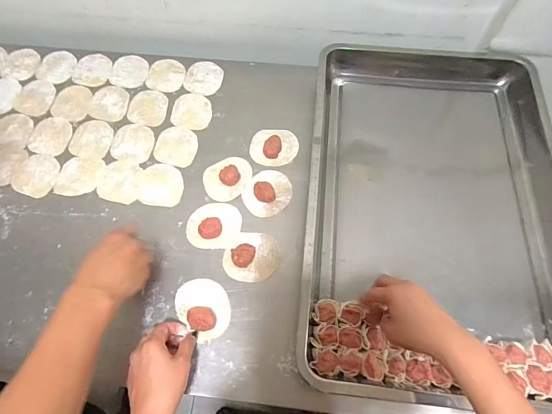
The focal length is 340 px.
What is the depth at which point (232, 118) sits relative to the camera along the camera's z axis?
0.628 meters

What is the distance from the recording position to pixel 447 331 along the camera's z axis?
0.341 metres

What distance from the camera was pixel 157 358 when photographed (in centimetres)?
39.5

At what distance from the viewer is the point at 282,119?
0.622 metres

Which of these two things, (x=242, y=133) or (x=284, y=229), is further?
(x=242, y=133)

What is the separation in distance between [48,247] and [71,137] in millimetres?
209

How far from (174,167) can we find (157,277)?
19.0 centimetres

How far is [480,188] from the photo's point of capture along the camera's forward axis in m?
0.561

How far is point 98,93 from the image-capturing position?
65.7cm

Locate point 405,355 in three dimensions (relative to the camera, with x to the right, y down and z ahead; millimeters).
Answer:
(165, 190, 432)

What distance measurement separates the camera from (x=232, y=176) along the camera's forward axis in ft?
1.840

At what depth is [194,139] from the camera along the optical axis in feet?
1.990

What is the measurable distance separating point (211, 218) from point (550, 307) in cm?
50.2

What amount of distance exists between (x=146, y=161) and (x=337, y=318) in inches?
15.89

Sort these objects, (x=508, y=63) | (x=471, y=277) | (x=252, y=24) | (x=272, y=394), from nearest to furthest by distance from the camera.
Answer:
(x=272, y=394), (x=471, y=277), (x=508, y=63), (x=252, y=24)

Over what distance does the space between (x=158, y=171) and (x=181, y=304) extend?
232mm

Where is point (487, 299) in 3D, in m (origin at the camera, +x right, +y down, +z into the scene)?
(0.303, 0.132, 0.484)

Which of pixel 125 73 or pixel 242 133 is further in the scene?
pixel 125 73

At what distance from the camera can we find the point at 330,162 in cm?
57.8

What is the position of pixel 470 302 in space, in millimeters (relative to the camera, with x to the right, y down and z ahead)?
(277, 137, 481)

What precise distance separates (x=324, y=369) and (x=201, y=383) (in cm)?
16.3

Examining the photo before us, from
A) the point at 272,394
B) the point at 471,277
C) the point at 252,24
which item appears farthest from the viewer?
the point at 252,24

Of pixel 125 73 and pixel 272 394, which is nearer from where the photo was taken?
pixel 272 394
